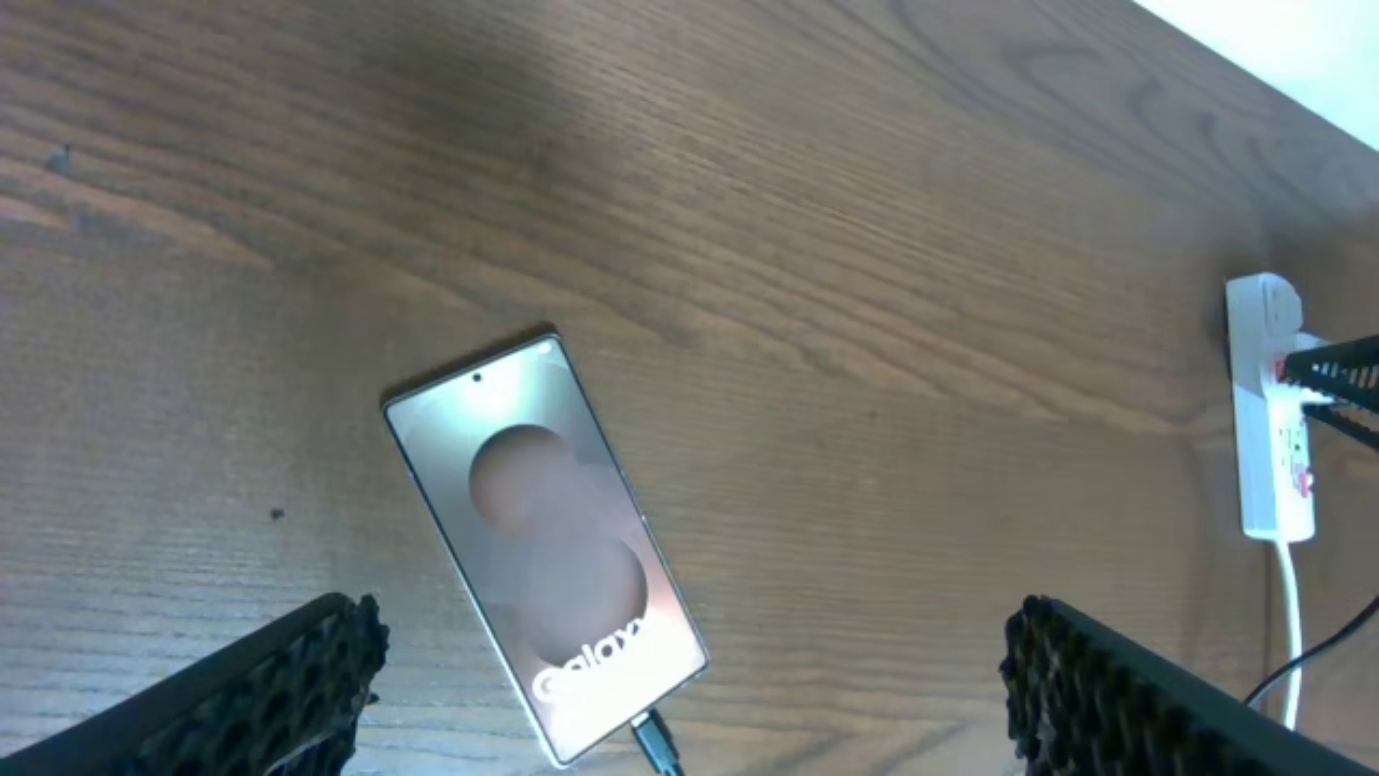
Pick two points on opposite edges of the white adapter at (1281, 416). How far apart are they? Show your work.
Real span ≈ 20.9 cm
Edge pixels: (1272, 273), (1290, 542)
Span in the image = sqrt((1290 - 1272)^2 + (542 - 273)^2) = 270 px
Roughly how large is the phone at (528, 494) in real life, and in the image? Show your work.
Real span ≈ 16.3 cm
Edge pixels: (467, 365), (633, 718)
Span in the image = sqrt((633 - 467)^2 + (718 - 365)^2) = 390 px
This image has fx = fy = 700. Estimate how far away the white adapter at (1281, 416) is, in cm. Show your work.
Distance = focal length * real span / span in the image = 700 * 20.9 / 270 = 54.2 cm
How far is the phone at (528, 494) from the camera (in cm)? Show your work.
Distance = focal length * real span / span in the image = 700 * 16.3 / 390 = 29.3 cm
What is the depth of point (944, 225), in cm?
42.9
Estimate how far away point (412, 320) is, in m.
0.284
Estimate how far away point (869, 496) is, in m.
0.377
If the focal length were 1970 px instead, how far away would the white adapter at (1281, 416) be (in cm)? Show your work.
Distance = focal length * real span / span in the image = 1970 * 20.9 / 270 = 152.5 cm
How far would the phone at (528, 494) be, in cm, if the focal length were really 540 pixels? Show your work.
Distance = focal length * real span / span in the image = 540 * 16.3 / 390 = 22.6 cm
